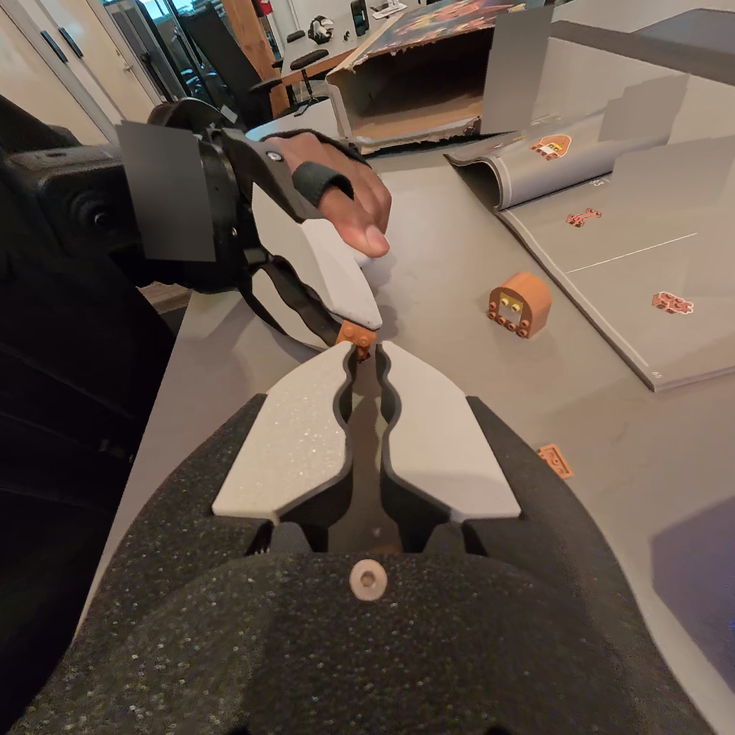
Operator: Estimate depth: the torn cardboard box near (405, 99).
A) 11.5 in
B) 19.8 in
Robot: B
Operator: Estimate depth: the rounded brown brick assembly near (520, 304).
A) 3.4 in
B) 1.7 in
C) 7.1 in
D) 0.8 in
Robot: C
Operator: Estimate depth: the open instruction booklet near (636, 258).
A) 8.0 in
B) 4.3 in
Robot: A
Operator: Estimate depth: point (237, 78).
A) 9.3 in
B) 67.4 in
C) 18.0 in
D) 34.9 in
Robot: B
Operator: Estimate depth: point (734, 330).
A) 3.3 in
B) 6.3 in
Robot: B
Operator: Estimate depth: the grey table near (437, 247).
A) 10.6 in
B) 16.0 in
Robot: A
